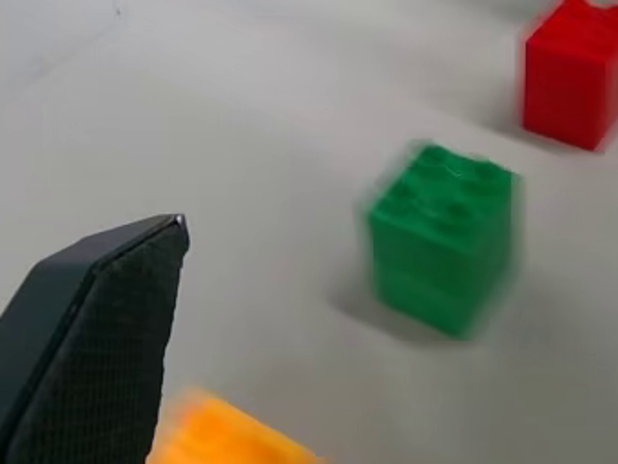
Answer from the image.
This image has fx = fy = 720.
**How much distance separates the camera from the red cube at pixel (582, 69)? Use a full sentence.**
From where the picture was taken, the red cube at pixel (582, 69) is about 8.7 in away.

**depth of the spot at (98, 13)
Use a full sentence.**
The z-distance from the camera to the spot at (98, 13) is 14.9 in.

**Can you tell how far the green cube at pixel (444, 236) is from the camera? Use a full sentence.**
Relative to the camera, the green cube at pixel (444, 236) sits at a depth of 7.0 in.

**quick q: the spot at (401, 109) farther from cam than the spot at (6, 116)?**
no

**From where the camera stands, is the spot at (77, 80) or the spot at (600, 104) closer? Use a full sentence.**
Checking the spot at (77, 80) against the spot at (600, 104), the one with less depth is the spot at (600, 104).

